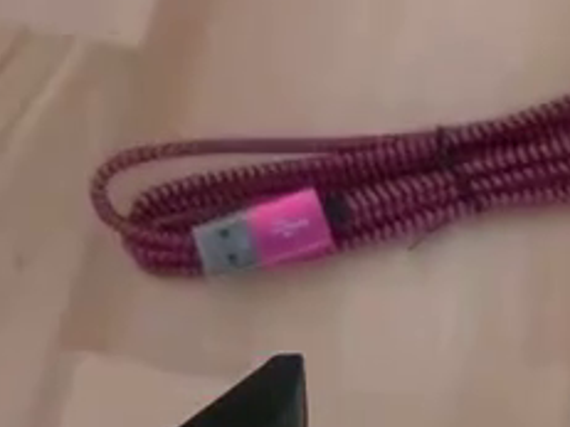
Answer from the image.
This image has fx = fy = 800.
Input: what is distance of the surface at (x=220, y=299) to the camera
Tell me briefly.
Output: Approximately 0.198m.
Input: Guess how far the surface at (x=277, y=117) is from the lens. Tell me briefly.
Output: It's roughly 0.205m from the lens.
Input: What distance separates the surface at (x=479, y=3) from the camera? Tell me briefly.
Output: Roughly 0.203m from the viewpoint.
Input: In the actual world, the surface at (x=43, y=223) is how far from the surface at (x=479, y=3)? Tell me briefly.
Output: 0.125m
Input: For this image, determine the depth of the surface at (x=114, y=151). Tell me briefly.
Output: 0.211m.
